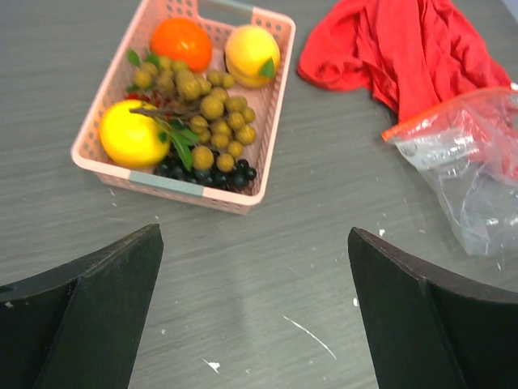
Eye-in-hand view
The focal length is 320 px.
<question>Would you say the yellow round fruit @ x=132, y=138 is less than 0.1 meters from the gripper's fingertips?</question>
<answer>no</answer>
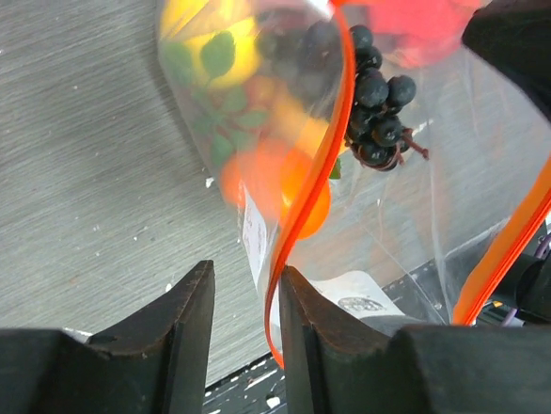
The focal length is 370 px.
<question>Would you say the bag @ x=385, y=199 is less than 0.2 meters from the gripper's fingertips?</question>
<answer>no</answer>
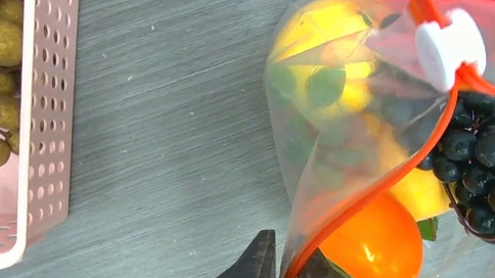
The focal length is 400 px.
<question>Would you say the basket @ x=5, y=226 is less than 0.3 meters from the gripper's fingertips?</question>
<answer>yes</answer>
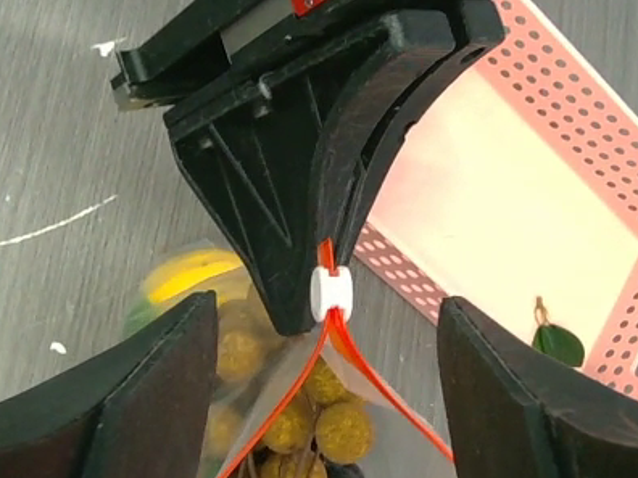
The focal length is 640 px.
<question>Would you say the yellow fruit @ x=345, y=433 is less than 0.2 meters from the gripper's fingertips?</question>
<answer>yes</answer>
